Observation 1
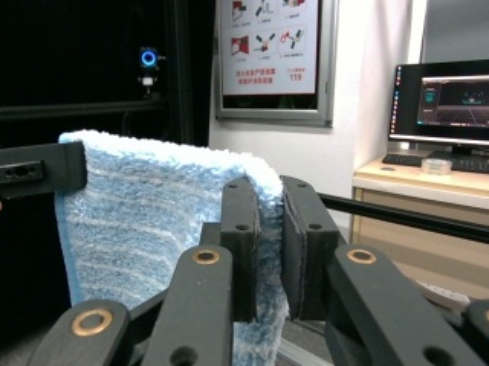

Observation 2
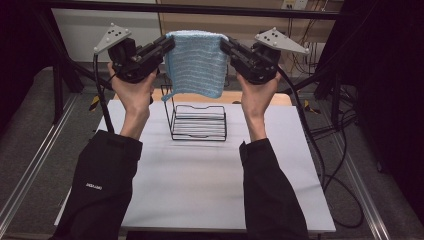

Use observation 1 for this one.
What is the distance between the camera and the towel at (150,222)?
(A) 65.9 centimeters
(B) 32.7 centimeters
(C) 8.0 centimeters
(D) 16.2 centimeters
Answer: (D)
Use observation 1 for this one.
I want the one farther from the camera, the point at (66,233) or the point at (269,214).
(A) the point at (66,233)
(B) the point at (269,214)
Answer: (A)
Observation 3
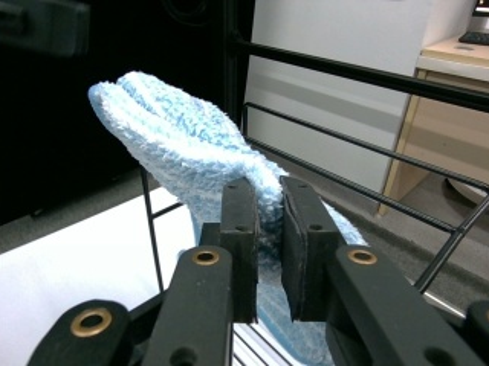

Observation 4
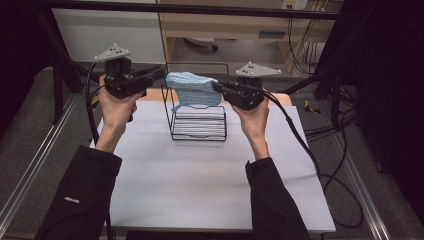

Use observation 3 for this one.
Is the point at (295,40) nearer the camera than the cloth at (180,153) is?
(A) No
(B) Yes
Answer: (A)
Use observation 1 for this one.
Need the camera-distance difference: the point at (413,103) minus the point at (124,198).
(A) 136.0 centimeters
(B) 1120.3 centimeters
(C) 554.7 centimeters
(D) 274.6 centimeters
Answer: (A)
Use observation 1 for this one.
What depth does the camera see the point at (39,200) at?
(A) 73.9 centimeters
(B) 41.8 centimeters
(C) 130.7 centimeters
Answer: (C)
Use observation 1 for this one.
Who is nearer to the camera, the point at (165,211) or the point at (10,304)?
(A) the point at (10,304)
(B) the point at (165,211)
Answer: (B)
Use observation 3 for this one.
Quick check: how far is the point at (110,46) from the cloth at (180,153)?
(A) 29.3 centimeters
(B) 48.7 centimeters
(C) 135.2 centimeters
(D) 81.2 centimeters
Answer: (C)
